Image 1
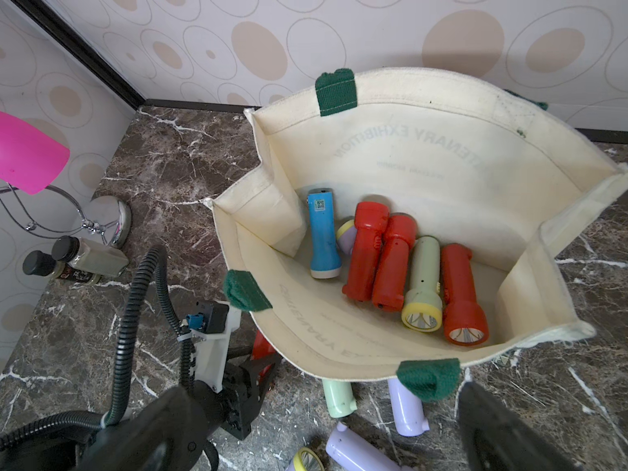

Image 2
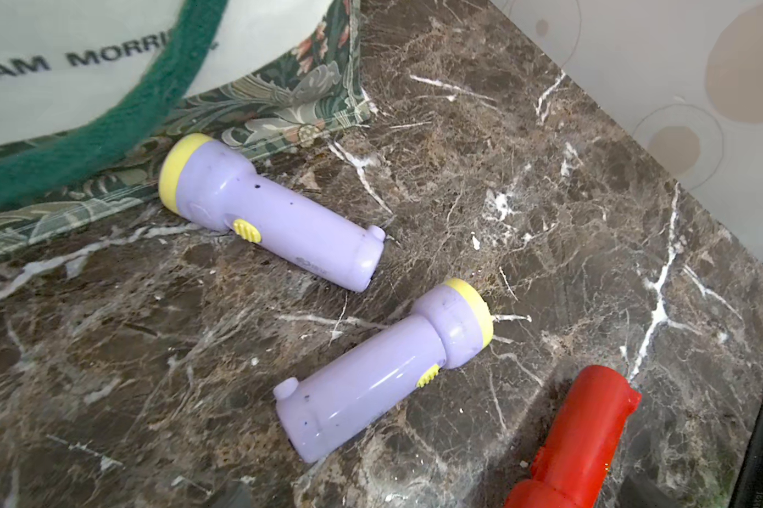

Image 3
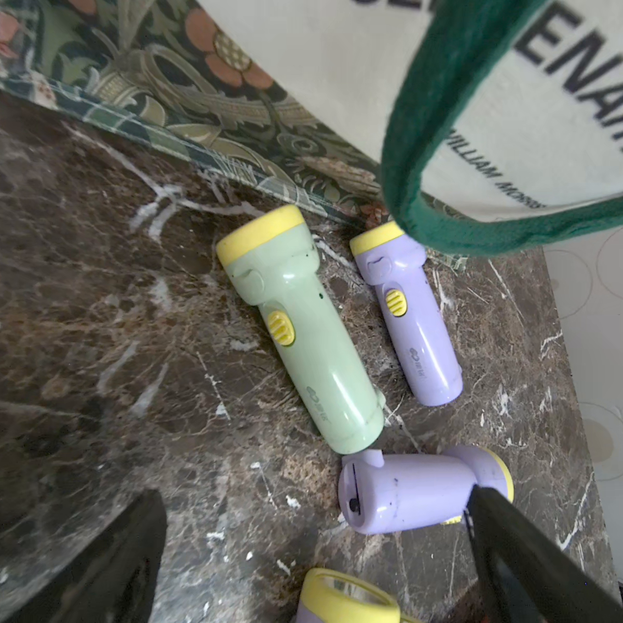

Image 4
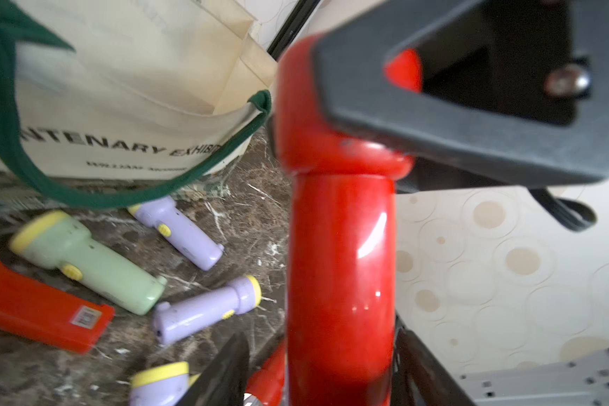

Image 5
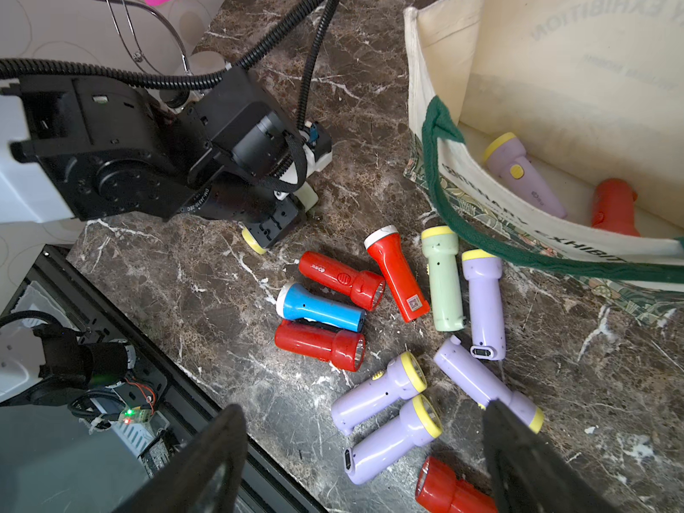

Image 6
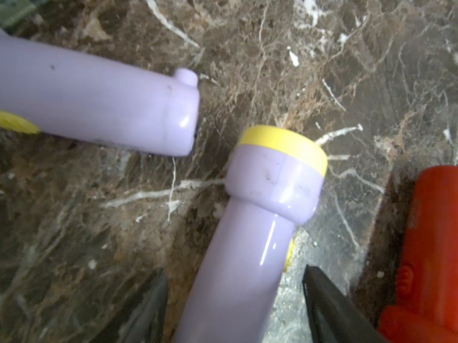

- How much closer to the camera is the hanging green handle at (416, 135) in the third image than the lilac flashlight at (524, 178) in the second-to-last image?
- 0.270m
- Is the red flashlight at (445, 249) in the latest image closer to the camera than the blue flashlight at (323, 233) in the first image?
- yep
